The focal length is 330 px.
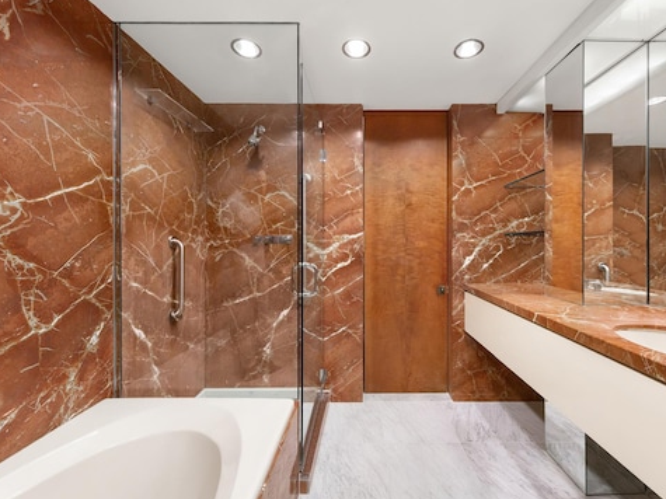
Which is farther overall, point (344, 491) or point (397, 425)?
point (397, 425)

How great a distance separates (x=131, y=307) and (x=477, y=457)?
1964 millimetres

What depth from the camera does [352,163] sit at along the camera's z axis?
2457 mm

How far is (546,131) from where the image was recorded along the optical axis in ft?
6.28

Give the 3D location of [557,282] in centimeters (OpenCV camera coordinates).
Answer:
(137, 20, 193)

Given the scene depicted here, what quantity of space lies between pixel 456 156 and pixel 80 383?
8.24ft

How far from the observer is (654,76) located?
138cm

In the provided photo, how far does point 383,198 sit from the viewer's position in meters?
2.52

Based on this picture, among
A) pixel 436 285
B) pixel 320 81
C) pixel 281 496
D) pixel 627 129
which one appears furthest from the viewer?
pixel 436 285

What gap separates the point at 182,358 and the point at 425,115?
2.31 m

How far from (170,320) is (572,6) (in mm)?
2392

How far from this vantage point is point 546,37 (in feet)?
5.19

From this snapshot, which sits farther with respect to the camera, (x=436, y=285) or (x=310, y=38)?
(x=436, y=285)

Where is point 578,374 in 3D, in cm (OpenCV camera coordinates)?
(93, 47, 120)

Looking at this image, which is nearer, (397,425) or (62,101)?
(62,101)

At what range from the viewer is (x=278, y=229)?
177cm

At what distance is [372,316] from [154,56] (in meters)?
2.07

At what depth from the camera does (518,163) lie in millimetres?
2403

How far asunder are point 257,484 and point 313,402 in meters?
1.13

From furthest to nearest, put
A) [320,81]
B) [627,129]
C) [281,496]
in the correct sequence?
[320,81] > [627,129] > [281,496]

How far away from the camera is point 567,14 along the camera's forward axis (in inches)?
55.4

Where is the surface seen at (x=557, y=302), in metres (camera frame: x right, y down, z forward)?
(1.21, 0.28, 1.71)

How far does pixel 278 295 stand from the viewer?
181cm
